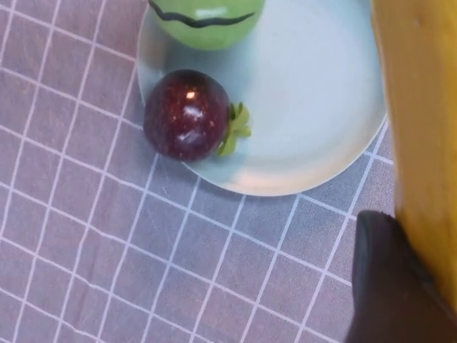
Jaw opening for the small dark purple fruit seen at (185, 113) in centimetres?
Around 6 cm
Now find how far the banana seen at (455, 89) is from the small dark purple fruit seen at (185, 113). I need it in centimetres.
Around 26 cm
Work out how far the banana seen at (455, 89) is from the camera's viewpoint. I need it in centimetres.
Around 8 cm
